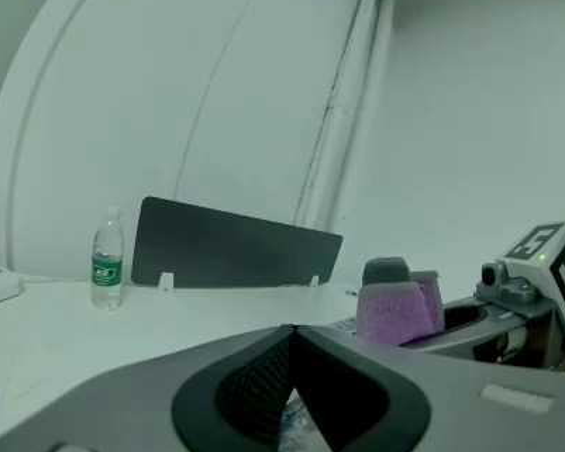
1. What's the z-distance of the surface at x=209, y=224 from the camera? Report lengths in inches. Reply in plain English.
Roughly 22.7 inches from the viewpoint.
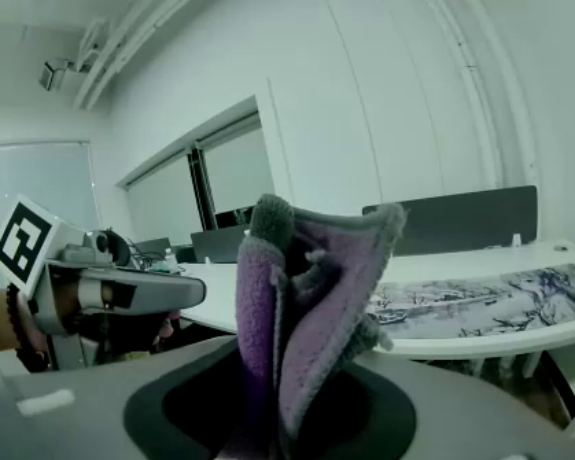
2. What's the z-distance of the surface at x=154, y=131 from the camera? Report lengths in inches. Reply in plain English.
Roughly 62.0 inches from the viewpoint.
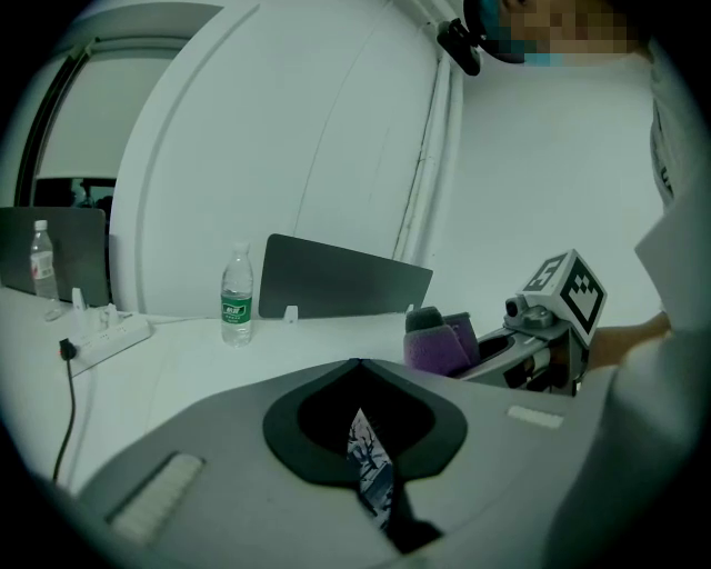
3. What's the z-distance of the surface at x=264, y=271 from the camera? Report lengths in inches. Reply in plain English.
Roughly 15.6 inches from the viewpoint.
